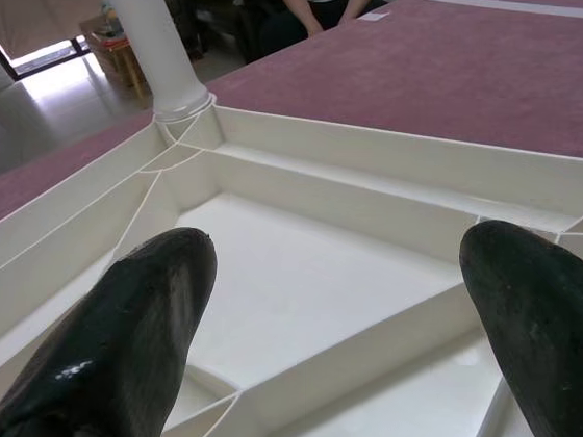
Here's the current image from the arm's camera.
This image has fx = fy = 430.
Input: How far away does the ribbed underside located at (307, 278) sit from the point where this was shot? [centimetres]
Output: 23.1
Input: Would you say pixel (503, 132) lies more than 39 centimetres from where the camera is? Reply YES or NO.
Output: NO
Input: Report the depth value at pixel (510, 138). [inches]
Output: 12.0
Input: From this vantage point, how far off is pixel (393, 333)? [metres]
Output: 0.168
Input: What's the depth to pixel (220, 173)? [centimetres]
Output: 30.9
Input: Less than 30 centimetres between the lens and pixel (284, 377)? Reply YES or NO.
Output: YES
